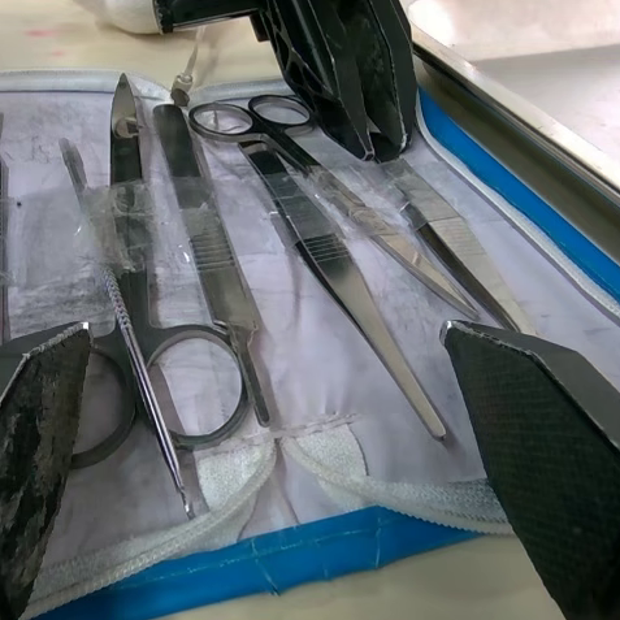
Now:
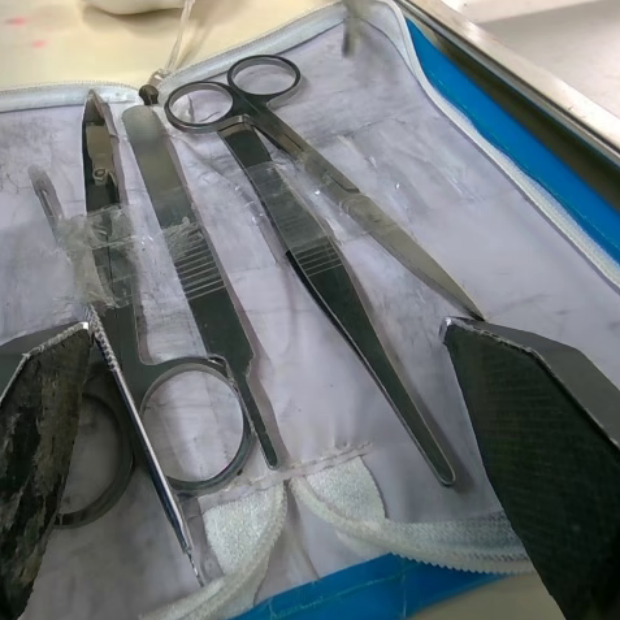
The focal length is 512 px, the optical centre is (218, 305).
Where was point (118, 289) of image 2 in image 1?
[136, 255]
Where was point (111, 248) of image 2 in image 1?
[131, 218]
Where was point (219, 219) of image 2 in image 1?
[234, 210]
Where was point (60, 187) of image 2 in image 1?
[88, 161]
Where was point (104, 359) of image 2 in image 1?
[118, 317]
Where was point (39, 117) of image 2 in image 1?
[73, 101]
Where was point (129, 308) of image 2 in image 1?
[144, 274]
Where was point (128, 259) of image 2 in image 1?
[147, 229]
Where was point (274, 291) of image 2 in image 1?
[281, 275]
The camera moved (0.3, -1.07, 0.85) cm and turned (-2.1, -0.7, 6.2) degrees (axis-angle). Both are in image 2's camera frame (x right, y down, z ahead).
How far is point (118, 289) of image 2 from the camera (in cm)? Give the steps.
Same point in image 1: (136, 255)
Lens distortion: small
With the camera's turn undone = (136, 255) rotated by (2.1, 0.7, -6.2) degrees = (136, 245)
Shift in y = 245 - 289 = -44 px
Pixels from centre = 245 - 305 = -60 px
Depth = (focal length × move down - pixels from centre × move ahead) / shift = (512 × (-1.07) - (-60) × 0.85) / (-44) = (-547.84 - (-51)) / (-44) = -496.84 / (-44) = 11.3 cm
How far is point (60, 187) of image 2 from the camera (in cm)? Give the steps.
Same point in image 1: (88, 161)
Lens distortion: small
With the camera's turn undone = (88, 161) rotated by (2.1, 0.7, -6.2) degrees = (77, 156)
Shift in y = 156 - 187 = -31 px
Pixels from centre = 156 - 305 = -149 px
Depth = (focal length × move down - pixels from centre × move ahead) / shift = (512 × (-1.07) - (-149) × 0.85) / (-31) = (-547.84 - (-126.65)) / (-31) = -421.19 / (-31) = 13.6 cm
